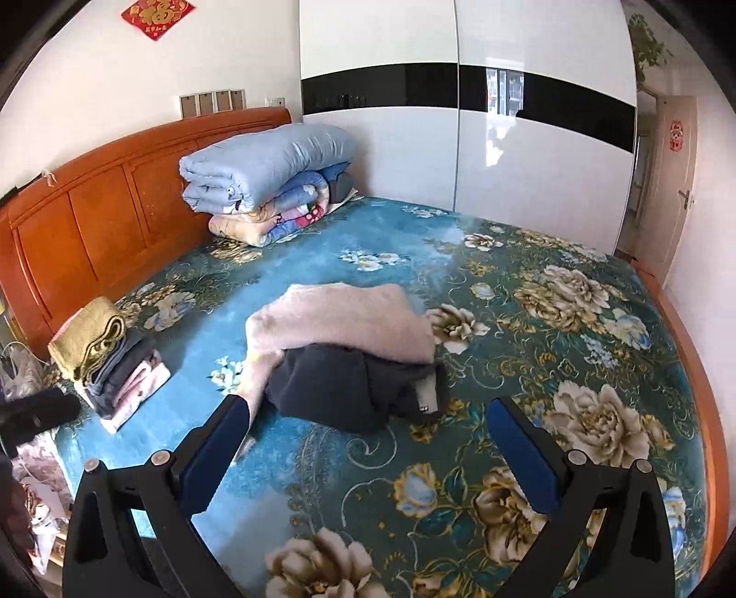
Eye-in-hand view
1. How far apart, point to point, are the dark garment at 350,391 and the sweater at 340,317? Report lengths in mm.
170mm or so.
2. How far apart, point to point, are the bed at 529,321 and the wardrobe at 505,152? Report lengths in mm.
1111mm or so.
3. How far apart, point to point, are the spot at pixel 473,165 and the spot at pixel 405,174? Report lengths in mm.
419mm or so.
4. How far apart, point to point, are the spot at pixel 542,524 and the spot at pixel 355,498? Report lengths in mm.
294mm or so.
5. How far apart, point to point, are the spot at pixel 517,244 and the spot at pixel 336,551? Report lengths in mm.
1152mm or so.
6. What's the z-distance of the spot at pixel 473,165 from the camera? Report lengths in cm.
It's 133.8cm away.
